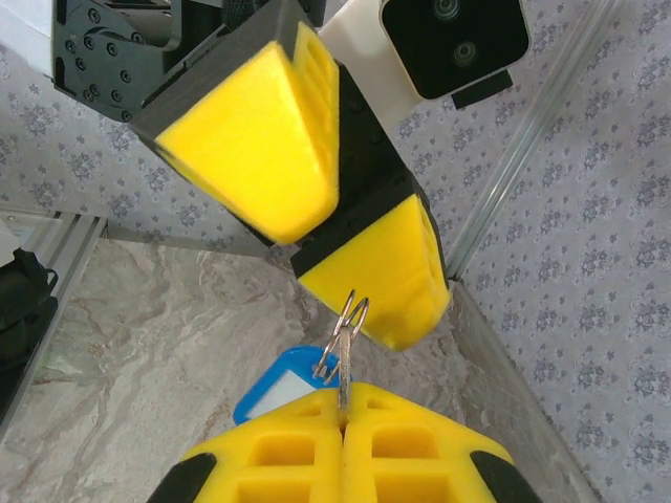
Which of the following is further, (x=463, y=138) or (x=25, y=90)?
(x=463, y=138)

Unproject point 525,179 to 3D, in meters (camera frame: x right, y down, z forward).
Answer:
(0.369, -0.141, 0.796)

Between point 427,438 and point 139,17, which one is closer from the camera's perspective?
point 427,438

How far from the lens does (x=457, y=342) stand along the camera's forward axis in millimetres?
746

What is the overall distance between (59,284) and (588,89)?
892mm

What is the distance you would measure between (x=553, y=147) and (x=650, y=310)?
33.3cm

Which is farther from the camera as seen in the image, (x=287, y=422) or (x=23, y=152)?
(x=23, y=152)

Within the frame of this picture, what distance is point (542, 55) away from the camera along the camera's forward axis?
2.310 feet

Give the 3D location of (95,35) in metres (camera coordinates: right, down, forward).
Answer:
(-0.121, -0.109, 0.203)

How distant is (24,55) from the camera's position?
0.740 ft

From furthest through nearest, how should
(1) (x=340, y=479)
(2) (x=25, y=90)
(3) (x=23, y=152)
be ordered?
(3) (x=23, y=152) → (2) (x=25, y=90) → (1) (x=340, y=479)

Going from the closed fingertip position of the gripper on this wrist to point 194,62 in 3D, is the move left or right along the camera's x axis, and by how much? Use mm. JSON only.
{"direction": "left", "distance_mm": 48}

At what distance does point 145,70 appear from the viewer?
20.7 cm

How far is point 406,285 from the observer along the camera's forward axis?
13.1 cm

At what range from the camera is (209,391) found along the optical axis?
51.9 centimetres

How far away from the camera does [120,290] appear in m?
0.606

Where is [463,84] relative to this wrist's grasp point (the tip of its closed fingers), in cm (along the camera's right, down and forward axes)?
(4.7, -9.8, 5.9)

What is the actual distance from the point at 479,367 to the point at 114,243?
25.88 inches

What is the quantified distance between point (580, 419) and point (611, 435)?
5.0 cm

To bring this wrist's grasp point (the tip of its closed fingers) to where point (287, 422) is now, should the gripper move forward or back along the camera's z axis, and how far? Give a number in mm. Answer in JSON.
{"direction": "back", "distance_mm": 20}

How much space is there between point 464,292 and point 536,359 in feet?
0.713

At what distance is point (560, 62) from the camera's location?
0.712 m

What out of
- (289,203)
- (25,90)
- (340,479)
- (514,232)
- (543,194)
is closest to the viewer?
(340,479)

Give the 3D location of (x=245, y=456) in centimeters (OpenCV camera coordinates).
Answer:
(-1.4, 3.2, 6.4)

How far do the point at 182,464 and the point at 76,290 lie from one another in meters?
0.628

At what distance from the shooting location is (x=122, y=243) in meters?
0.689

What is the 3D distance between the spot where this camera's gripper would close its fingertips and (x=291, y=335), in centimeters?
55.6
